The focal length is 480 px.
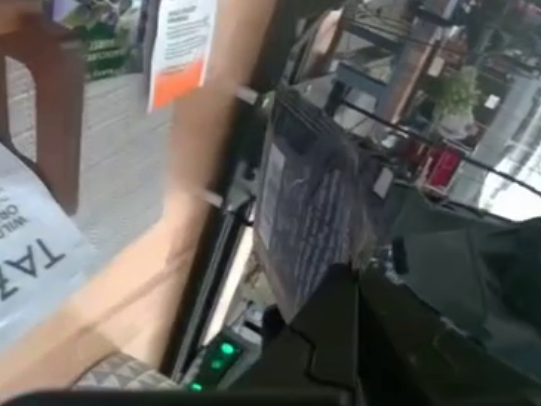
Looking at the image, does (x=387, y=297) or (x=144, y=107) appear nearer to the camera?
(x=387, y=297)

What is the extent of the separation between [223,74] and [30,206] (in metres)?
0.230

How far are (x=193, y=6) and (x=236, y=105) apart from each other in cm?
13.1

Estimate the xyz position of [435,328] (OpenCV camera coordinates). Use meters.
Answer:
(0.025, 0.019, 0.071)

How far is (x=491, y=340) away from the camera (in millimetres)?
154

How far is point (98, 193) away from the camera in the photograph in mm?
300

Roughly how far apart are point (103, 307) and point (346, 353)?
1.165 feet

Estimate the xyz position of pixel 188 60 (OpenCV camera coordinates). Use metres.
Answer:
(-0.052, -0.092, 0.313)

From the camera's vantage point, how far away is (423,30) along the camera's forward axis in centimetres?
221.3

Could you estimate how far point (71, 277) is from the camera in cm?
17.0

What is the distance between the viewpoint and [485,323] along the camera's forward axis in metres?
0.156

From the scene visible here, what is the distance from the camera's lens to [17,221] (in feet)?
0.519

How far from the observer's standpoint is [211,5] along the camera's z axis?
0.307 meters

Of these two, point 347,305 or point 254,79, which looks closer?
point 347,305

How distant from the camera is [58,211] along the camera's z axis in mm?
170

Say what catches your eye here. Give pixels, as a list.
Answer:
- dark tea sachet (309, 217)

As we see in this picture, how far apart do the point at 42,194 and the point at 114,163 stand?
13.6 cm

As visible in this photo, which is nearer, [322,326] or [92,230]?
[322,326]
